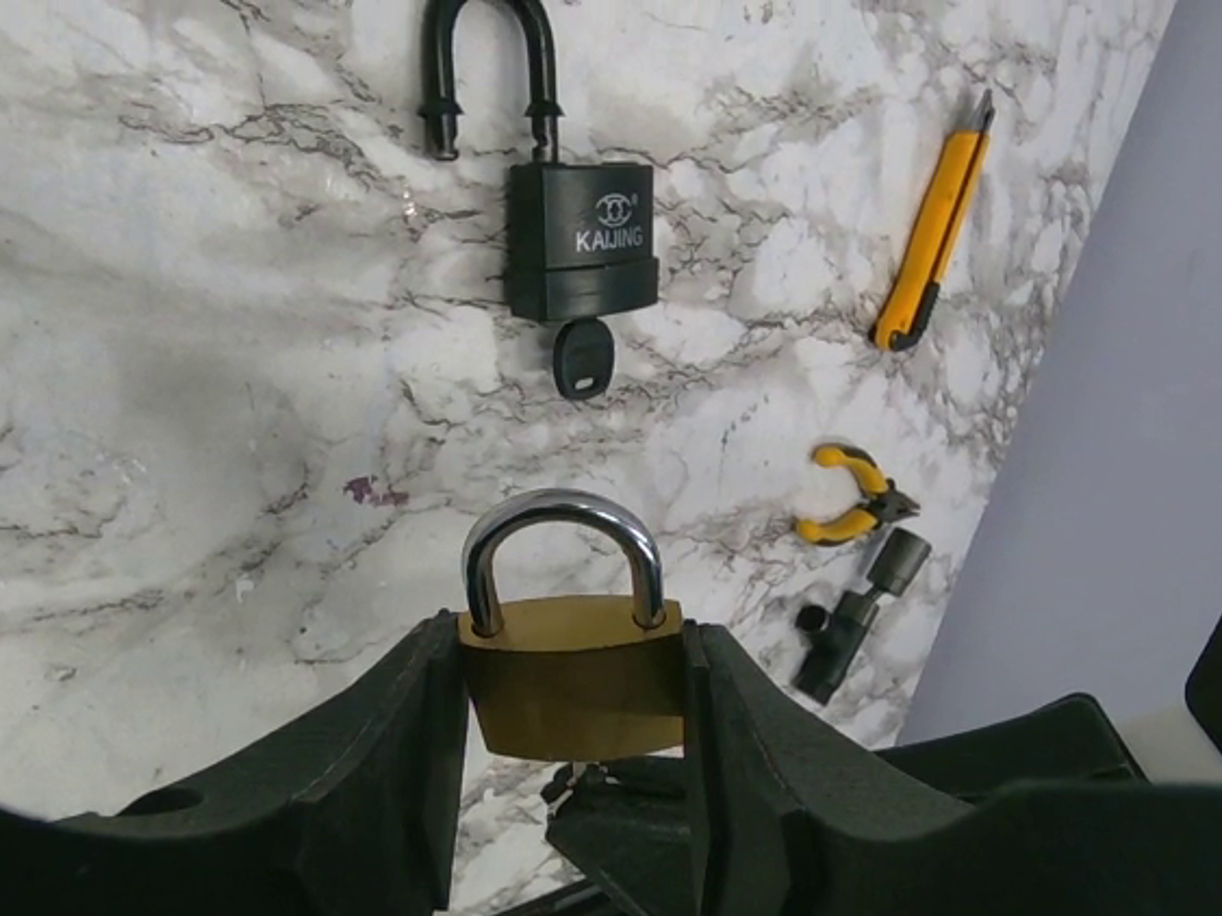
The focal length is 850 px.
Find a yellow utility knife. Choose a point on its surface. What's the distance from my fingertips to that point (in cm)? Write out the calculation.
Where the fingertips would meet: at (576, 639), depth ≈ 14.9 cm
Yellow utility knife: at (934, 218), depth ≈ 46.2 cm
Forward = object depth − fingertip depth = 46.2 − 14.9 = 31.3 cm
Right of the fingertips ≈ 18.1 cm
Down from the fingertips ≈ -19.0 cm
Distance = √(forward² + right² + down²) = √(31.3² + 18.1² + (-19.0)²) = 40.8 cm
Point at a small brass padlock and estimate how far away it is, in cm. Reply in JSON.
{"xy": [571, 684], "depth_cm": 12.9}
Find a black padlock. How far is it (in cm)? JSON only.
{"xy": [584, 239], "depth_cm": 27.4}
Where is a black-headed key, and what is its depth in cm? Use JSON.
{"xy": [584, 359], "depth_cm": 30.2}
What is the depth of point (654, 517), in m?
0.39
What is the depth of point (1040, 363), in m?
0.70
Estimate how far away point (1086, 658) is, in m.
0.68
